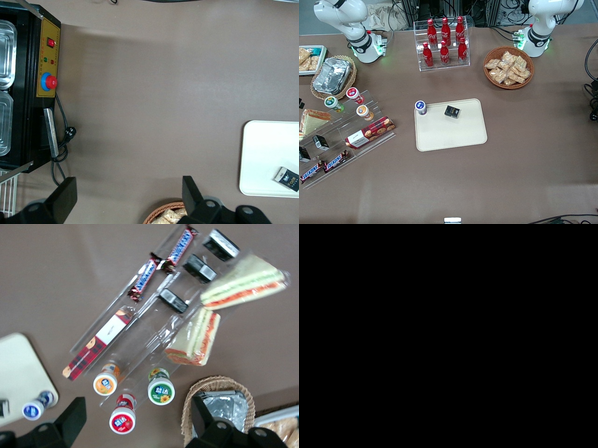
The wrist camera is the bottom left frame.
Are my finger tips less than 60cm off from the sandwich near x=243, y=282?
Yep
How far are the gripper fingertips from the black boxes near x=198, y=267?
34.6cm
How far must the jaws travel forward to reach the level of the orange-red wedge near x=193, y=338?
19.6cm
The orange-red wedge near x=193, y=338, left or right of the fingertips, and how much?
Right 9.0cm
